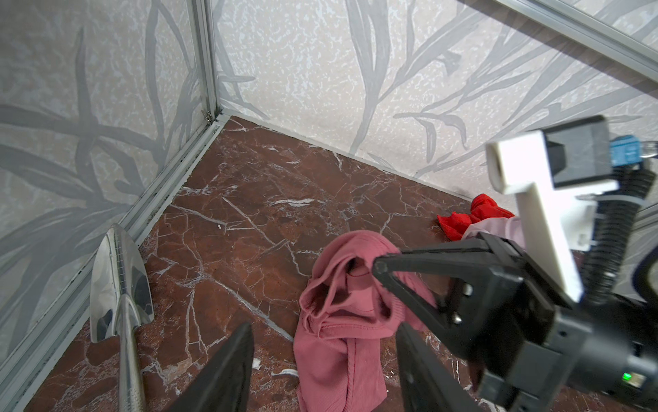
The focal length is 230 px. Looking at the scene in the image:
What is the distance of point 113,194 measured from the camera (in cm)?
40.1

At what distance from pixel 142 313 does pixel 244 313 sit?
135mm

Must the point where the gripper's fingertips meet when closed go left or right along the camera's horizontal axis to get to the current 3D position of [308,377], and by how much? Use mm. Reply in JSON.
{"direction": "left", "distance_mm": 26}

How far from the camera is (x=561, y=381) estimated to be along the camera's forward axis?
0.363ft

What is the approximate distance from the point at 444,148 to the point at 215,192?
1.865 feet

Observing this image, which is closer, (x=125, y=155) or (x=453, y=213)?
(x=125, y=155)

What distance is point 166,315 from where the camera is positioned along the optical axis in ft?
1.099

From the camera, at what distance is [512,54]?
44.1cm

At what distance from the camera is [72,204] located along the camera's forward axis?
0.335m

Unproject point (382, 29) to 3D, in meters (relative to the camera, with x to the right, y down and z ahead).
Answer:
(0.106, -0.316, 0.445)

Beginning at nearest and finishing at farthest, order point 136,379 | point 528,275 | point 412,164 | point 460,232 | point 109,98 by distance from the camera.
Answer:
point 528,275, point 136,379, point 109,98, point 460,232, point 412,164

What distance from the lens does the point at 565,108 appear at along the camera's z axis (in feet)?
1.623

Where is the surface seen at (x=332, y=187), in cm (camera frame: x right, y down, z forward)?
(1.2, -3.9, 55.6)

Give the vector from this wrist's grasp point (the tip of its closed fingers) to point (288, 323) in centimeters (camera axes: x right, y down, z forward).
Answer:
(-6.4, 12.9, 28.0)

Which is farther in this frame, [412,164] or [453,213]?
[412,164]

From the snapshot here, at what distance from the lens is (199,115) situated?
594mm

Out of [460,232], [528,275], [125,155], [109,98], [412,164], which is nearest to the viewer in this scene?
[528,275]

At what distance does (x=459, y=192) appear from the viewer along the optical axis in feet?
2.322

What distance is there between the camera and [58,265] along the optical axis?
0.339 m

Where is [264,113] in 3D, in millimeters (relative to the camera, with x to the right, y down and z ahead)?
(-169, -230, 619)

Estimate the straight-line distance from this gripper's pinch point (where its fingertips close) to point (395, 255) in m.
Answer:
0.103

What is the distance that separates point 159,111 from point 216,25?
8.12 inches

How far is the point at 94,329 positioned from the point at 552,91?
33.98 inches

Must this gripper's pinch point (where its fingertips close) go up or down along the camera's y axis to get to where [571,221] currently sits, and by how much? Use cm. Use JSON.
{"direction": "up", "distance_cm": 4.2}

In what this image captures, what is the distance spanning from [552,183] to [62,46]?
1.588 ft

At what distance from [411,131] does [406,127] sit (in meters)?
0.017
